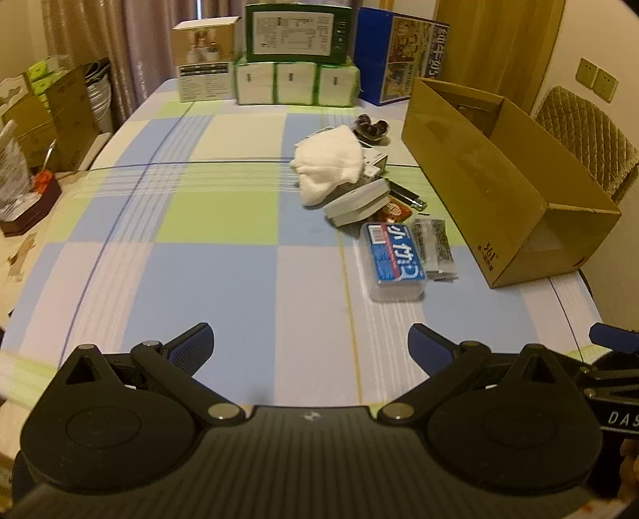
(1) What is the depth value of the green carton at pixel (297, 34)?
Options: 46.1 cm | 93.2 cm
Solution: 46.1 cm
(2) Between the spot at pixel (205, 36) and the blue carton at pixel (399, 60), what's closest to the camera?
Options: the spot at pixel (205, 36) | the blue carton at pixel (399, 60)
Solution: the spot at pixel (205, 36)
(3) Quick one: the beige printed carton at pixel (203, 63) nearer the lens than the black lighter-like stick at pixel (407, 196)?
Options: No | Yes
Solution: No
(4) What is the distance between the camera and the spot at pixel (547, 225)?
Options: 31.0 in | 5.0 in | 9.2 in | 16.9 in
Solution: 9.2 in
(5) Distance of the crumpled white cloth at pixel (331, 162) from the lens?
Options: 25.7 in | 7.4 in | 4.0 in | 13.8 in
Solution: 13.8 in
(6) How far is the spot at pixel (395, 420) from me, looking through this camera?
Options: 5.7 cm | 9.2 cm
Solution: 5.7 cm
